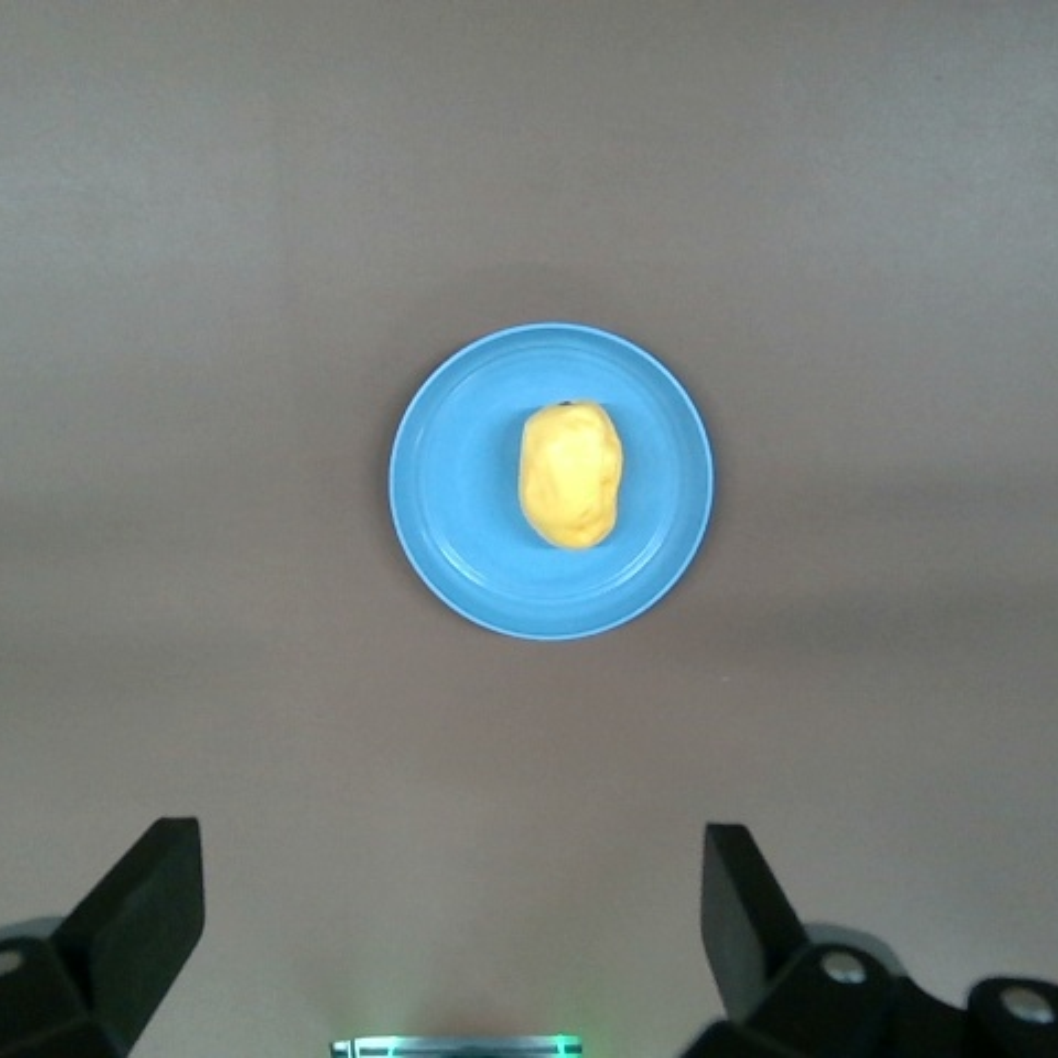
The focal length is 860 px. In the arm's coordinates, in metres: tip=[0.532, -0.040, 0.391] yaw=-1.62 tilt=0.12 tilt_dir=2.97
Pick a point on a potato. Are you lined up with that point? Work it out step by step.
Potato: at (569, 477)
Where the gripper would land: (502, 485)
Gap right in the picture ≈ 0.039 m
Gap up in the picture ≈ 0.013 m
Picture right, in the arm's axes = (cos(yaw), sin(yaw)) = (cos(-1.62), sin(-1.62)) = (-0.049, -0.999)
Picture up, in the arm's axes = (-sin(yaw), cos(yaw)) = (0.999, -0.049)
Move = gap right × picture right + gap up × picture up = 0.039 × (-0.049, -0.999) + 0.013 × (0.999, -0.049) = (0.011, -0.040) m
Goal = tip + move = (0.532, -0.040) + (0.011, -0.040) = (0.543, -0.080) m
Length of the move = √(0.011² + (-0.040)²) = 0.041 m
Lined up (within 0.02 m)? 0.041 ≥ 0.02, so no
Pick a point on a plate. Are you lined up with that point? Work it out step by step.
Plate: at (457, 477)
Where the gripper would land: (502, 485)
Gap right in the picture ≈ -0.028 m
Gap up in the picture ≈ 0.006 m
Picture right, in the arm's axes = (cos(yaw), sin(yaw)) = (cos(-1.62), sin(-1.62)) = (-0.049, -0.999)
Picture up, in the arm's axes = (-sin(yaw), cos(yaw)) = (0.999, -0.049)
Move = gap right × picture right + gap up × picture up = -0.028 × (-0.049, -0.999) + 0.006 × (0.999, -0.049) = (0.007, 0.028) m
Goal = tip + move = (0.532, -0.040) + (0.007, 0.028) = (0.539, -0.012) m
Length of the move = √(0.007² + 0.028²) = 0.029 m
Lined up (within 0.02 m)? 0.029 ≥ 0.02, so no
